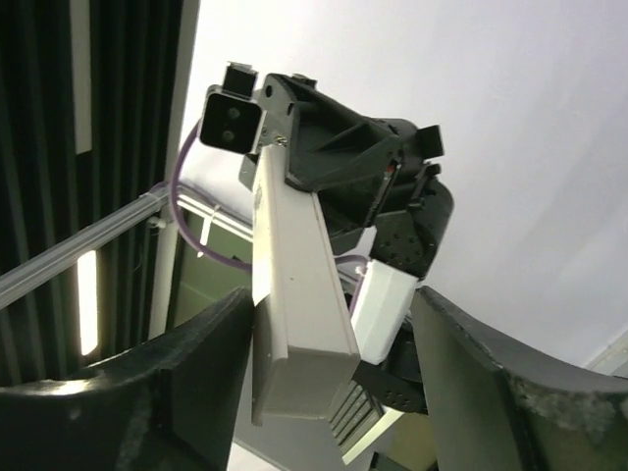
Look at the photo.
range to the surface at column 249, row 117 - 31.6 cm.
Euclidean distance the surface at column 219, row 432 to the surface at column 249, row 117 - 25.4 cm.
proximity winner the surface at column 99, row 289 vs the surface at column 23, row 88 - The surface at column 23, row 88.
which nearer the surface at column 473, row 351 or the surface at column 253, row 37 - The surface at column 473, row 351.
